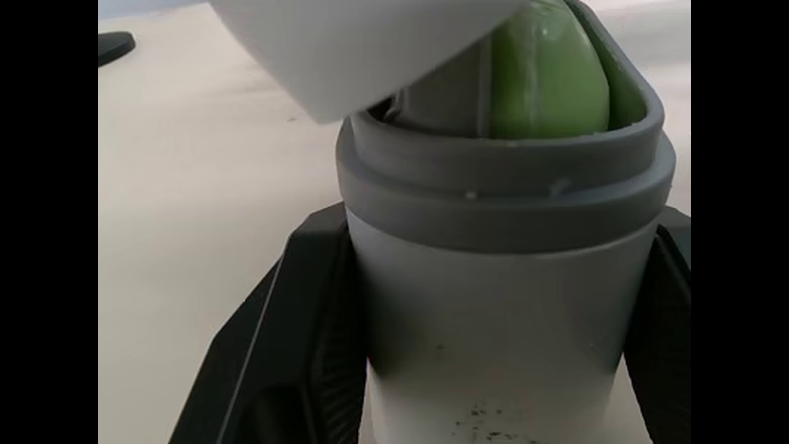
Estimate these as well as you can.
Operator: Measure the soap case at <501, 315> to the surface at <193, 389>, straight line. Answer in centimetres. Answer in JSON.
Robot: {"answer_cm": 3.5}
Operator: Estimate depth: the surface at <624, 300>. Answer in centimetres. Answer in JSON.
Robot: {"answer_cm": 7.4}
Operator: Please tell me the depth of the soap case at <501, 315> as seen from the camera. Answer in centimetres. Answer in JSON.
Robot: {"answer_cm": 6.9}
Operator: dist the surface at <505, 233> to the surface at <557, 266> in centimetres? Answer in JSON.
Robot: {"answer_cm": 0.8}
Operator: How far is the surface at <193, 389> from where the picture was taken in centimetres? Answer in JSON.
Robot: {"answer_cm": 6.6}
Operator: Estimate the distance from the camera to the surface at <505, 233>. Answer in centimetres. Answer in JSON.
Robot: {"answer_cm": 6.3}
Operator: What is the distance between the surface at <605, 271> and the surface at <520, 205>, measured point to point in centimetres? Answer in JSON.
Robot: {"answer_cm": 1.5}
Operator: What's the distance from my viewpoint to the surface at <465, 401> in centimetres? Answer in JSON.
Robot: {"answer_cm": 8.1}
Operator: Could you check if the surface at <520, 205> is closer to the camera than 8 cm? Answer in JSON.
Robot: {"answer": true}
